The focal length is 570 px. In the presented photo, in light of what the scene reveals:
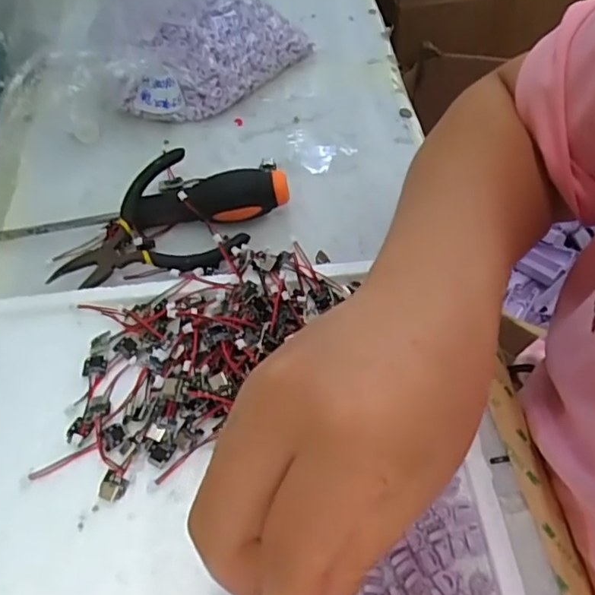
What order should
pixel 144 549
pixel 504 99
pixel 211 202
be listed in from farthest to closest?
pixel 211 202 → pixel 504 99 → pixel 144 549

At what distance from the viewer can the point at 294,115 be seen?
1.471 ft

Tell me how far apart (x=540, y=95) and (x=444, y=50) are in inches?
39.29

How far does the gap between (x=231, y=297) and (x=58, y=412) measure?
0.11 meters

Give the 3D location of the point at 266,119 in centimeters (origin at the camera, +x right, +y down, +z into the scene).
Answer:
(-2.4, -14.0, 44.8)

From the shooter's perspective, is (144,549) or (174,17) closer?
(144,549)

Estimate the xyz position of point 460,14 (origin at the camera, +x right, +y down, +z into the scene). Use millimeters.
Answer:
(311, -542, 1075)

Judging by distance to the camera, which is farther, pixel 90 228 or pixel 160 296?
pixel 90 228

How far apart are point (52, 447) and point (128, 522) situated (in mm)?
56

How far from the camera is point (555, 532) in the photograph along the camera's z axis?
0.27 metres

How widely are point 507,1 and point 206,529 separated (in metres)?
1.17

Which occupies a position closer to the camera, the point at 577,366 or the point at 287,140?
the point at 577,366

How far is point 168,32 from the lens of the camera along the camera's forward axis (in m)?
0.44

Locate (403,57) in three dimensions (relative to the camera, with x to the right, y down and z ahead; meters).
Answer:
(0.210, -0.478, 1.123)

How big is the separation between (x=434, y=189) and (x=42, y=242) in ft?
0.83

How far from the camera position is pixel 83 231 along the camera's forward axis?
0.38 m

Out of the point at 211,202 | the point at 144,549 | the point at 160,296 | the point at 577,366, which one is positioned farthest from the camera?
the point at 211,202

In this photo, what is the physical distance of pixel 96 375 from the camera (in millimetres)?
311

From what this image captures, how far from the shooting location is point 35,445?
293mm

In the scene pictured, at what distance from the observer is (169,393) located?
0.945ft

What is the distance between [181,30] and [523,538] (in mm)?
411

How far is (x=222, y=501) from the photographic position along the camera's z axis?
6.59 inches

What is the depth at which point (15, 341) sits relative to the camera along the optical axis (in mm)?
327
